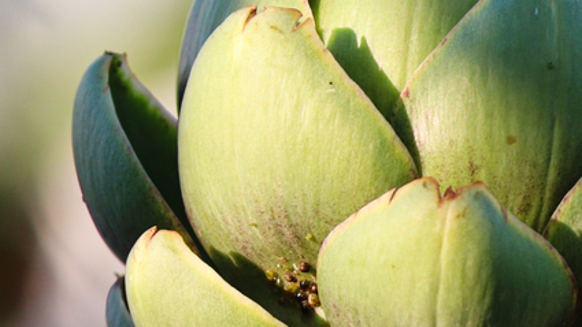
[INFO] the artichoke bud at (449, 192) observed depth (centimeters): 28
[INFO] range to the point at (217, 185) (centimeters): 30
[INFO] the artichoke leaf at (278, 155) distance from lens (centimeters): 29
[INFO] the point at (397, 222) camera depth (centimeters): 28
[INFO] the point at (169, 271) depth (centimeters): 29
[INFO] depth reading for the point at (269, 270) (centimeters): 30
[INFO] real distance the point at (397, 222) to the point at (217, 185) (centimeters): 3
